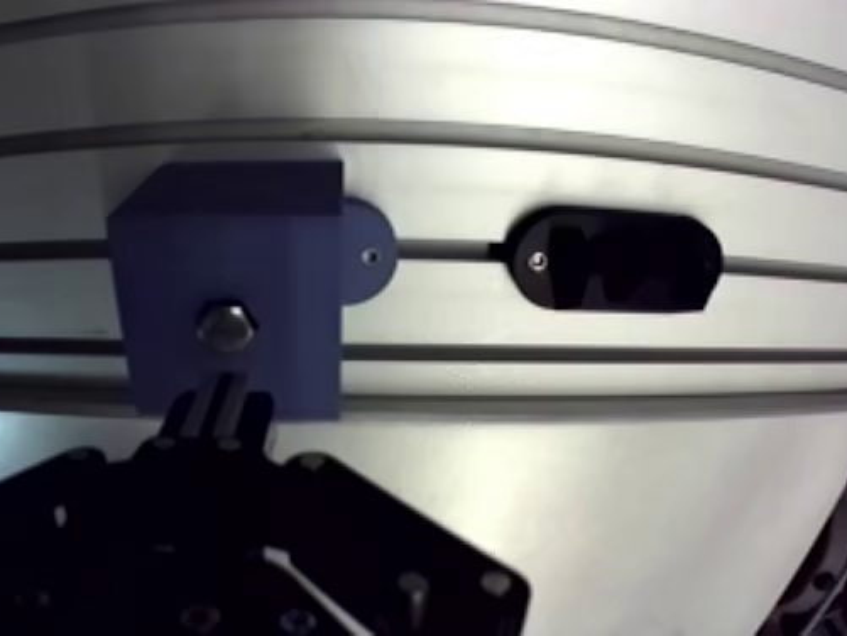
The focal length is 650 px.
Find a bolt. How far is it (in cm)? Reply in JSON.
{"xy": [227, 325], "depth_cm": 20.4}
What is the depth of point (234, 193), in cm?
21.1
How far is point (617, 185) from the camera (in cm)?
25.3
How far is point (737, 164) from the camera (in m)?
0.252
